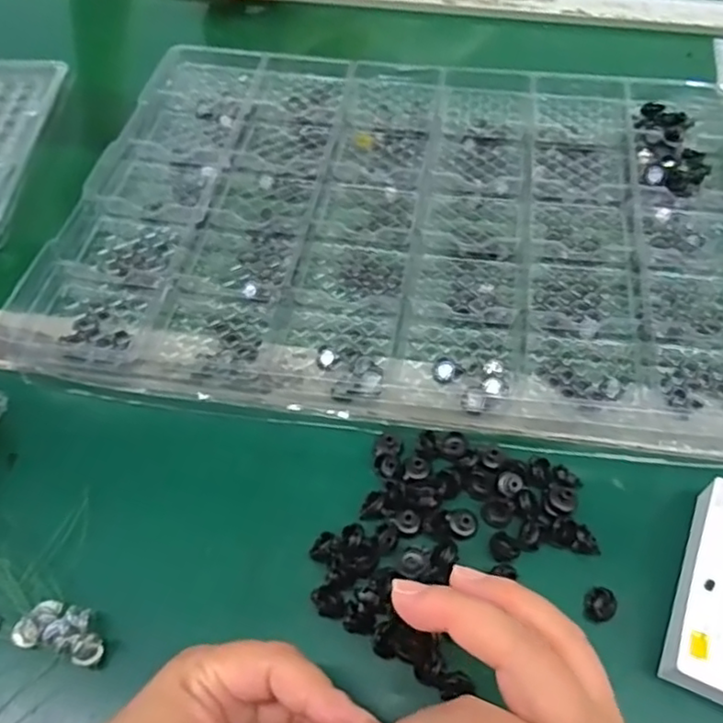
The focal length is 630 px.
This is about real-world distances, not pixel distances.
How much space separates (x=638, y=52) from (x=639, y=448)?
0.43m

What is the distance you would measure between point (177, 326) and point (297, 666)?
224mm

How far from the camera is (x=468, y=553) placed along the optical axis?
31.3 centimetres

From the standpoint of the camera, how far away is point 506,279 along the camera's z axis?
1.308 ft

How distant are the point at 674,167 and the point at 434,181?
168 mm

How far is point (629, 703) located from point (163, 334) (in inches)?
12.32

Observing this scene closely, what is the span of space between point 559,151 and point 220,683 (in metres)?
0.42

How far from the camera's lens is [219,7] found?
0.68m

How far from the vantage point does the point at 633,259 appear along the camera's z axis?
39.9 centimetres

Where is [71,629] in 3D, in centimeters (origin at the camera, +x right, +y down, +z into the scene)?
(-13.2, 12.4, 30.0)

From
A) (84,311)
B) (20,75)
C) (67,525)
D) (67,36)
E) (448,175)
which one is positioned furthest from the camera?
(67,36)

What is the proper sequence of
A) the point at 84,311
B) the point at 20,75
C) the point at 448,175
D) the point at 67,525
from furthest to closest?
the point at 20,75 → the point at 448,175 → the point at 84,311 → the point at 67,525

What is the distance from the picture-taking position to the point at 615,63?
1.947 ft

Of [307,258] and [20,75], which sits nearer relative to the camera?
[307,258]

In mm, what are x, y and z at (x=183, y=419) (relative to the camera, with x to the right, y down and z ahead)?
(-100, 34, 371)

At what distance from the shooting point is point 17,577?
324 millimetres

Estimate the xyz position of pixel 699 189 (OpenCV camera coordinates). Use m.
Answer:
(0.236, -0.120, 0.429)

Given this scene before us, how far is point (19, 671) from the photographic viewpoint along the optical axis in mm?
304

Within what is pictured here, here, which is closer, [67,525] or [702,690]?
[702,690]

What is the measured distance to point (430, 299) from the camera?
0.39m

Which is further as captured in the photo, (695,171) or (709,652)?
(695,171)

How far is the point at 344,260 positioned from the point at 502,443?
157 millimetres

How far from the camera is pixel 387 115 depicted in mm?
513
